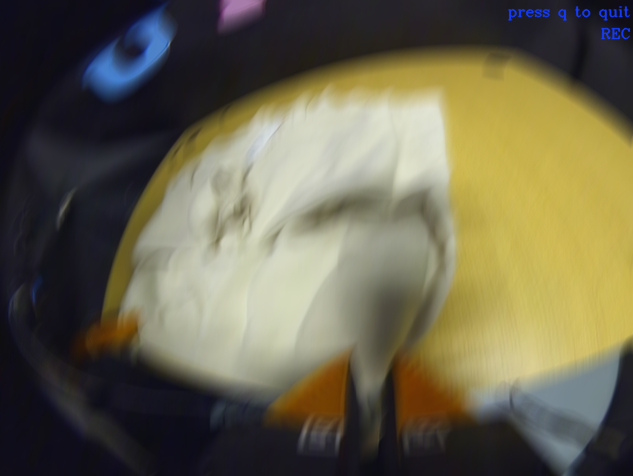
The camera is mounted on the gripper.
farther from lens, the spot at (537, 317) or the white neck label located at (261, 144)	the white neck label located at (261, 144)
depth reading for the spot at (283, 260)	21.4 cm
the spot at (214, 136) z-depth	55.1 cm
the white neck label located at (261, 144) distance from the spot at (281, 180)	15.1 cm
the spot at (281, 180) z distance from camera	29.1 cm
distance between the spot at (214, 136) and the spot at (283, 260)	52.0 cm
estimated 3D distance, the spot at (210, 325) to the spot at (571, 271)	33.8 cm
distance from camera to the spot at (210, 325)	21.9 cm
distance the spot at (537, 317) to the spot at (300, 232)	21.7 cm
